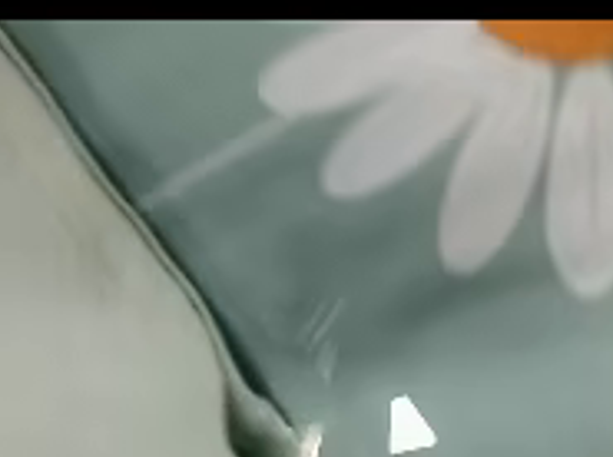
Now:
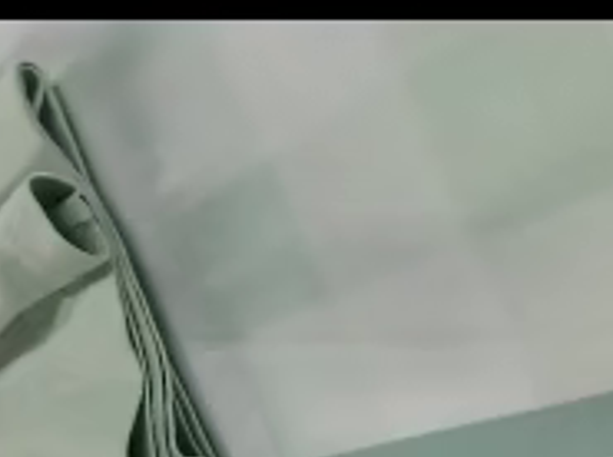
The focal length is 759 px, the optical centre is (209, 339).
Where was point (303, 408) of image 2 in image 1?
out of view
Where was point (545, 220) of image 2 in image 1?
out of view
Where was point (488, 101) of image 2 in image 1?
out of view
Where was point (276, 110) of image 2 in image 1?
out of view
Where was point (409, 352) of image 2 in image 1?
out of view
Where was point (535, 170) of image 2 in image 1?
out of view
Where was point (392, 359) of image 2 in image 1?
out of view
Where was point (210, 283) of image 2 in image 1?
out of view
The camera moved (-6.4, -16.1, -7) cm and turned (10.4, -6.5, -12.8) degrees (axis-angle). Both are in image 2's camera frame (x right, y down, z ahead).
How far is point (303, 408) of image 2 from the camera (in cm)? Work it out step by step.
Match in image 1: out of view, so can't triangulate
Depth by eye ≈ 23.0 cm
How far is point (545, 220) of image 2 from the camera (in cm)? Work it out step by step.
Match in image 1: out of view, so can't triangulate
Depth by eye ≈ 16.9 cm
